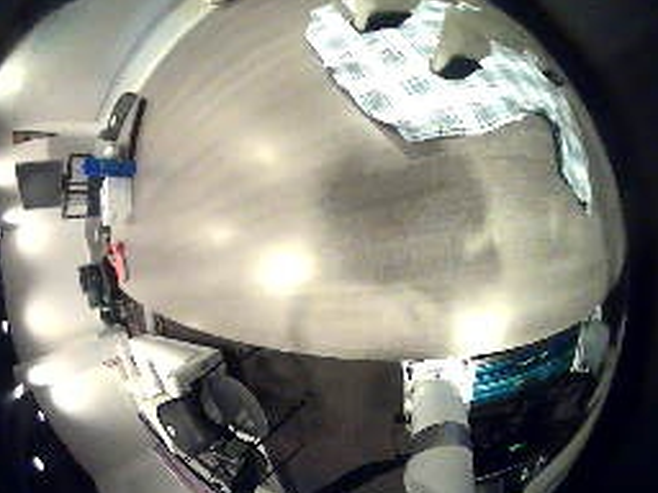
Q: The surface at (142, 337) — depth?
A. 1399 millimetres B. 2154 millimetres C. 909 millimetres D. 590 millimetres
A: A
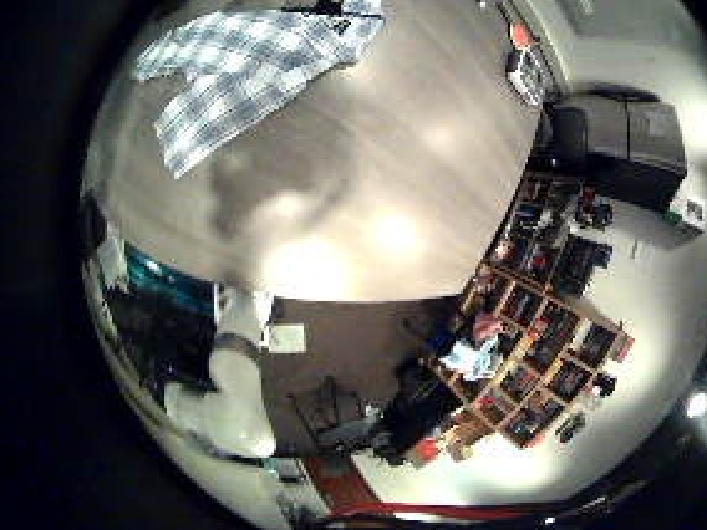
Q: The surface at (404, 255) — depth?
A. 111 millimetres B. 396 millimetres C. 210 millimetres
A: B
